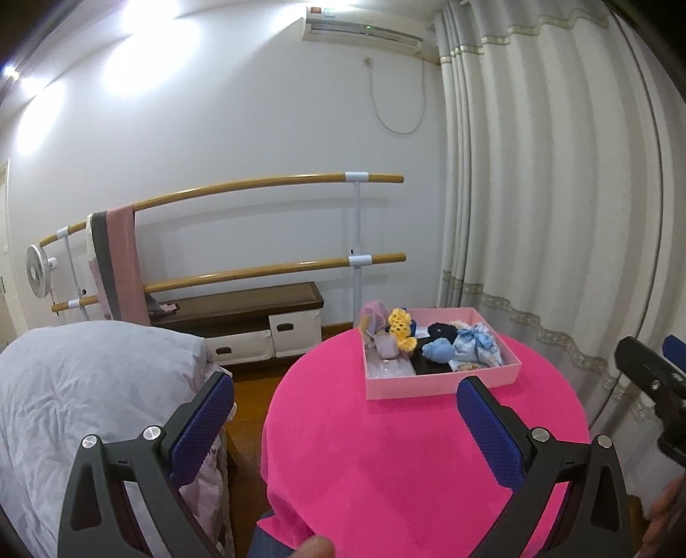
closer to camera (the spot at (291,288) vs the spot at (410,347)): The spot at (410,347).
camera depth of the spot at (128,200): 121.0 cm.
proximity winner the spot at (460,502) vs the spot at (556,222): The spot at (460,502).
the spot at (471,137) distance to camera: 125.6 cm.
the spot at (472,511) depth: 21.4 cm.
